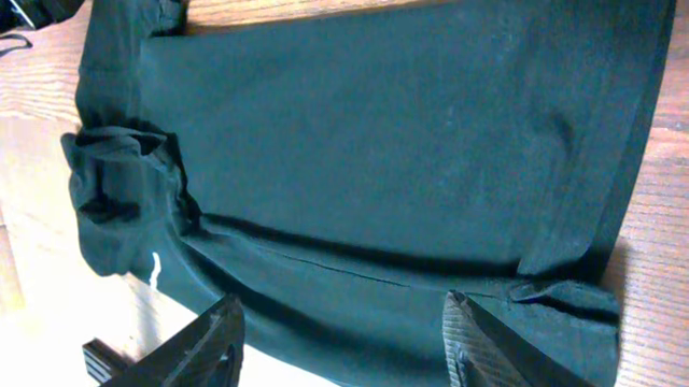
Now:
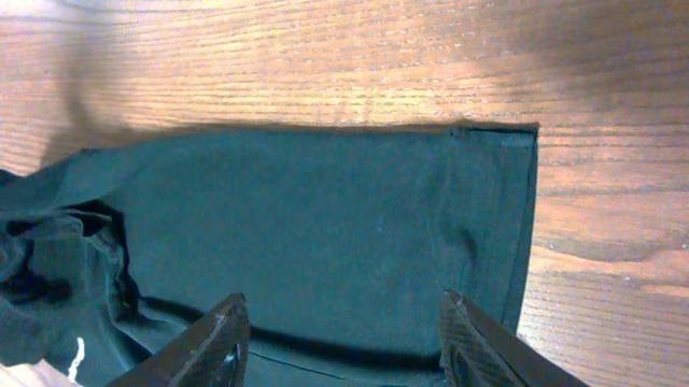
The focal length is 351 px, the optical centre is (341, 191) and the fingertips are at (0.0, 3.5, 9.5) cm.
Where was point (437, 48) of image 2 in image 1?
out of view
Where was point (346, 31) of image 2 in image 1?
out of view
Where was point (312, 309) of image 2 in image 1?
[372, 216]
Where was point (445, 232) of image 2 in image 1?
[532, 120]
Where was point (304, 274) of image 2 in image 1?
[362, 180]
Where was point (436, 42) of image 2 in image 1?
out of view
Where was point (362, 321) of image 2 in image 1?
[426, 228]
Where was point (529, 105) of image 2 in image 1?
out of view
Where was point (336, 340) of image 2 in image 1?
[397, 247]
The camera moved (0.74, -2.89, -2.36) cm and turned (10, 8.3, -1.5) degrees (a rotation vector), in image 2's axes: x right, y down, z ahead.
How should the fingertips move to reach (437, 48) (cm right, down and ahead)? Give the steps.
Match in image 1: out of view, so can't triangulate
Depth: about 23.0 cm
Right of the camera: about 6.4 cm
Down from the camera: about -9.5 cm
Offset = (right, down, depth) - fingertips = (6.4, -9.5, 23.0) - (0.0, 3.5, 9.5) = (6.4, -13.0, 13.5) cm
Would the fingertips close on that exact spot? no
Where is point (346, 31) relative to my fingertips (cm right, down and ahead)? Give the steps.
Match in image 1: out of view, so can't triangulate
Depth: about 25.6 cm
Right of the camera = (x - centre x) * depth / focal length = (346 - 341) * 25.6 / 351 = 0.4 cm
Down from the camera = (y - centre y) * depth / focal length = (31 - 191) * 25.6 / 351 = -11.7 cm
Offset = (right, down, depth) - fingertips = (0.4, -11.7, 25.6) - (0.0, 3.5, 9.5) = (0.4, -15.2, 16.1) cm
Would the fingertips close on that exact spot? no
